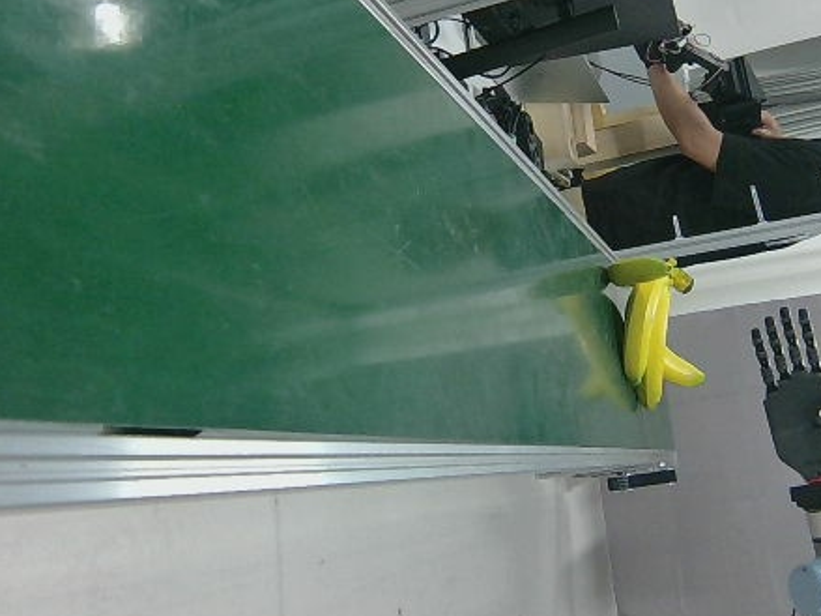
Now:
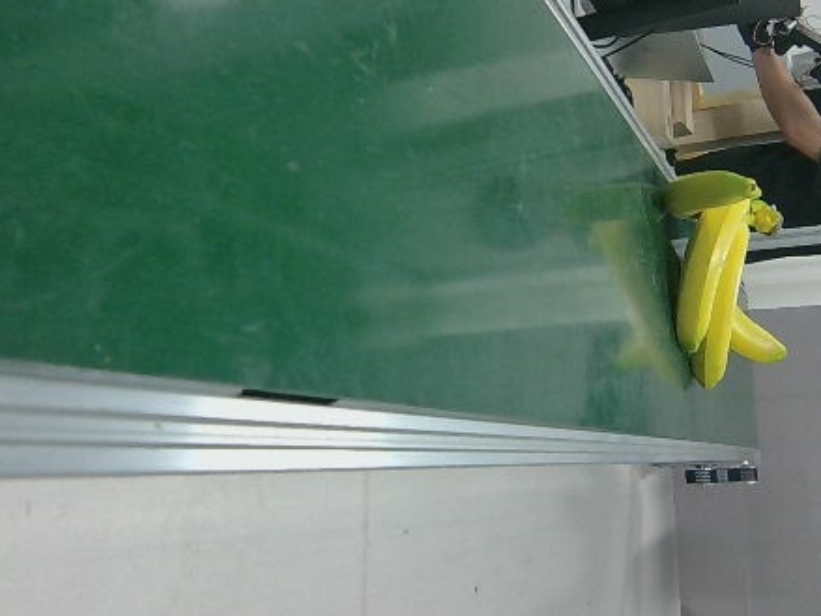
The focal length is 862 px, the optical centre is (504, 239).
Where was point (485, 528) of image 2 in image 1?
[405, 552]
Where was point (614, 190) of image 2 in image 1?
[493, 216]
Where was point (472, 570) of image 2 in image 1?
[394, 593]
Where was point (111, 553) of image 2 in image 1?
[16, 605]
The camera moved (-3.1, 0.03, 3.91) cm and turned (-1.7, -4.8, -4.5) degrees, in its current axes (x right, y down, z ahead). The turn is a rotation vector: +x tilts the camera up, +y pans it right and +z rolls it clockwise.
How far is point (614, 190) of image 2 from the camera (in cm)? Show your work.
Same point in image 1: (493, 216)
Lens distortion: small
With the camera's turn undone = (493, 216) rotated by (1.7, 4.8, 4.5) degrees = (568, 192)
Parallax in x = 568 − 614 = -46 px
Pixels from centre = 568 − 504 = 64 px
Depth = (focal length × move right − pixels from centre × move ahead) / parallax = (862 × (-3.1) − 64 × 3.91) / (-46) = (-2672.2 − 250.24) / (-46) = -2922.44 / (-46) = 63.5 cm
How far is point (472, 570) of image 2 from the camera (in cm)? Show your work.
Same point in image 1: (394, 593)
Lens distortion: small
With the camera's turn undone = (394, 593) rotated by (1.7, 4.8, 4.5) degrees = (442, 554)
Parallax in x = 442 − 472 = -30 px
Pixels from centre = 442 − 504 = -62 px
Depth = (focal length × move right − pixels from centre × move ahead) / parallax = (862 × (-3.1) − (-62) × 3.91) / (-30) = (-2672.2 − (-242.42)) / (-30) = -2429.78 / (-30) = 81.0 cm
